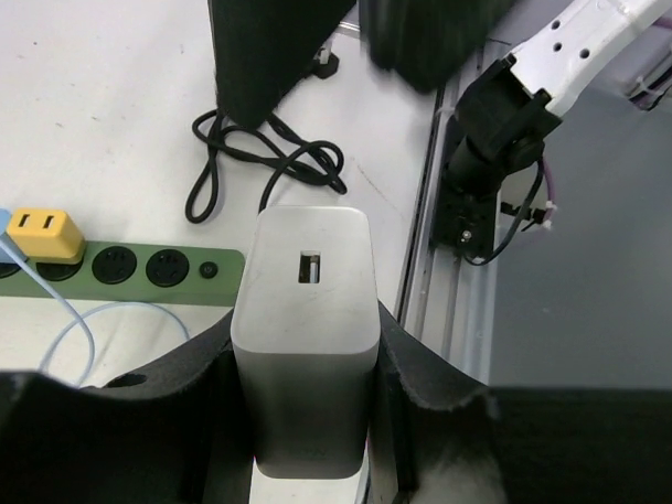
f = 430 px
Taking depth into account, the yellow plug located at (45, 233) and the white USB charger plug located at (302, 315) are 31.8 centimetres apart.
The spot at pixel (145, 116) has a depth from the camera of 49.0 centimetres.
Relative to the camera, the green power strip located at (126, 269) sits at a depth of 37.2 centimetres.
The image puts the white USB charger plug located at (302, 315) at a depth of 9.1 centimetres.
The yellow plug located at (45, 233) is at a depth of 32.5 centimetres.
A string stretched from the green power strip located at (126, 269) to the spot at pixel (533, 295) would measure 40.2 centimetres.
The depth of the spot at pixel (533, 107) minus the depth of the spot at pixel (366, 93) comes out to -20.3 centimetres.
